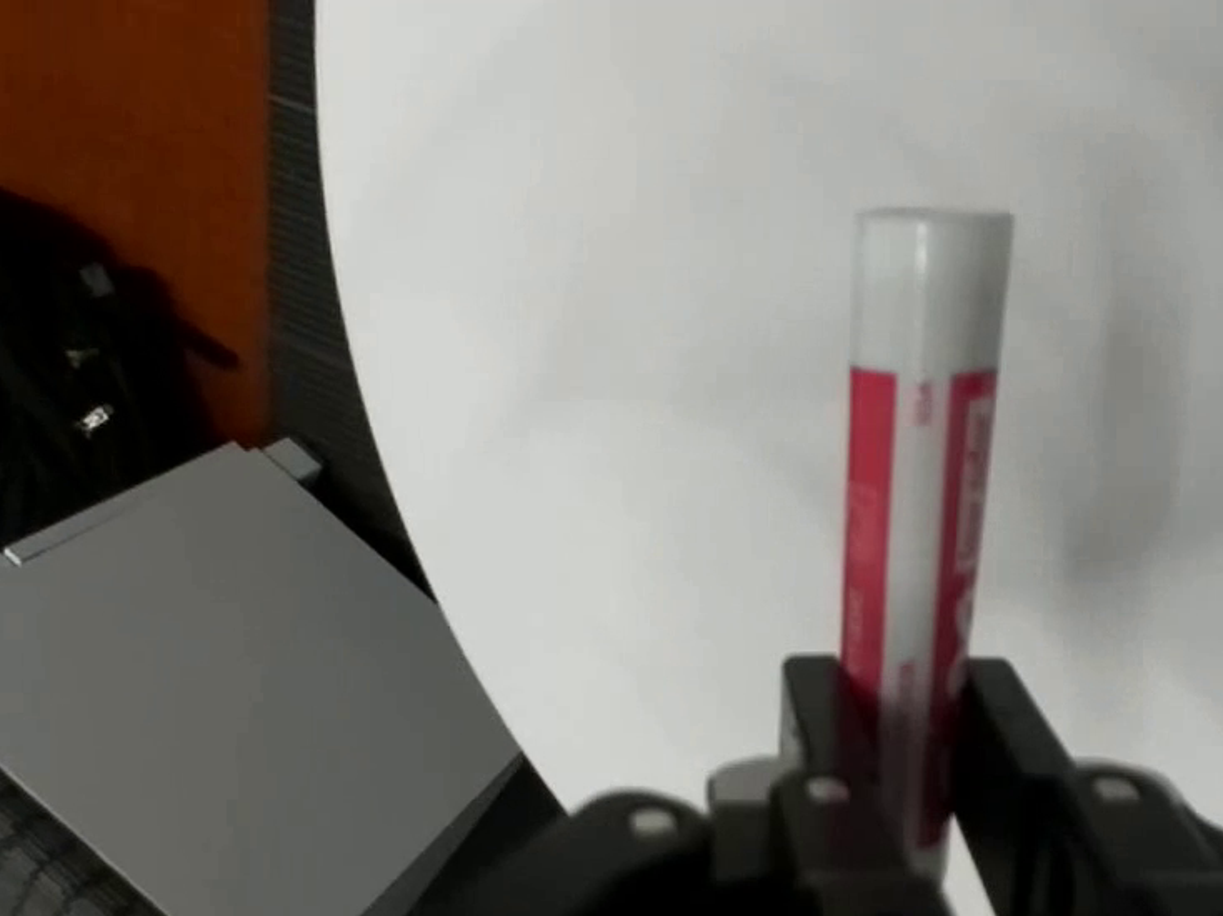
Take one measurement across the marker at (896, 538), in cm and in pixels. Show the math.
Physical size ≈ 1.7 cm
Endpoints: (845, 534), (980, 545)
Apparent size = √((980 − 845)² + (545 − 534)²) = 135 px
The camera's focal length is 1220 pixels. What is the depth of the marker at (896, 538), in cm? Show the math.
Distance = focal length × physical size ÷ apparent size = 1220 × 1.7 ÷ 135 = 15.4 cm
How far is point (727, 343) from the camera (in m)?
0.344
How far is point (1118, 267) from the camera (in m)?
0.290
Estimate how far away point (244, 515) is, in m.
1.251
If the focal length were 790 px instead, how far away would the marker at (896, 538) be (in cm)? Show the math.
Distance = focal length × physical size ÷ apparent size = 790 × 1.7 ÷ 135 = 9.9 cm
